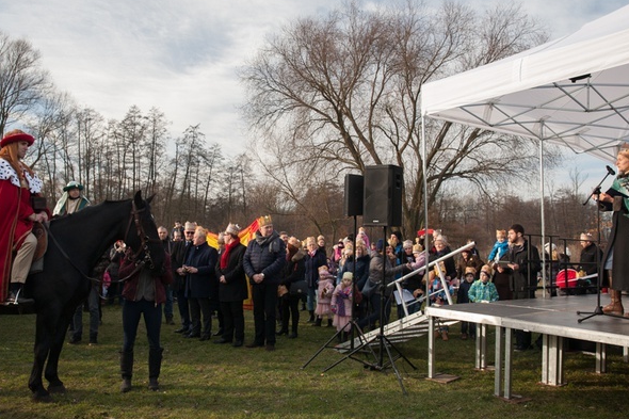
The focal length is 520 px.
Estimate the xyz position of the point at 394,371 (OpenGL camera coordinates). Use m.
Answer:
(1.00, -2.02, -6.54)

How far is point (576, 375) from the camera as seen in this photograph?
715 cm

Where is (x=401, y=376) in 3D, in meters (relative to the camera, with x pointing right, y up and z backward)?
(1.10, -2.12, -6.64)

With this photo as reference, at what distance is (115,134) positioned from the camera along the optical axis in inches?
1464

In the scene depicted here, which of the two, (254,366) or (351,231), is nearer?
(254,366)

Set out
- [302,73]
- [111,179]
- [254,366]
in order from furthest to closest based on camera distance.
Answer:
1. [111,179]
2. [302,73]
3. [254,366]

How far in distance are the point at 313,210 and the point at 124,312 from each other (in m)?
20.8

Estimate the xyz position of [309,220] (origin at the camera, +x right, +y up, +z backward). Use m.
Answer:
(-0.26, -0.57, -27.80)

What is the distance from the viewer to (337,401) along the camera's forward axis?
5.63 metres

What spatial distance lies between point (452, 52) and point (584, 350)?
17.5 metres

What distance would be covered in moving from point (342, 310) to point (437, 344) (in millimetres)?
1765

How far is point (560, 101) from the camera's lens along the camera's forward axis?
8.68 m

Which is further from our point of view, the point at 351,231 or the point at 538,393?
the point at 351,231

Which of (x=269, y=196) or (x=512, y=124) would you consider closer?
(x=512, y=124)

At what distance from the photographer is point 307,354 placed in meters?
8.26

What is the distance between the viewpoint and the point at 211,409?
5.32 meters

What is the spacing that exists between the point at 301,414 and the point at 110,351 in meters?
4.22

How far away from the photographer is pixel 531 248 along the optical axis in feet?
28.5

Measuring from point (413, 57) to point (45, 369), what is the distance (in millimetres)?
20332

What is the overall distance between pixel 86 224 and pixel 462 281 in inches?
309

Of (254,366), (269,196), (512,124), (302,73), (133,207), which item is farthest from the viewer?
(269,196)

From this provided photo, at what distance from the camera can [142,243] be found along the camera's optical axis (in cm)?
561

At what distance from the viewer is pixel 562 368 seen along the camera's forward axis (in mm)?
6644
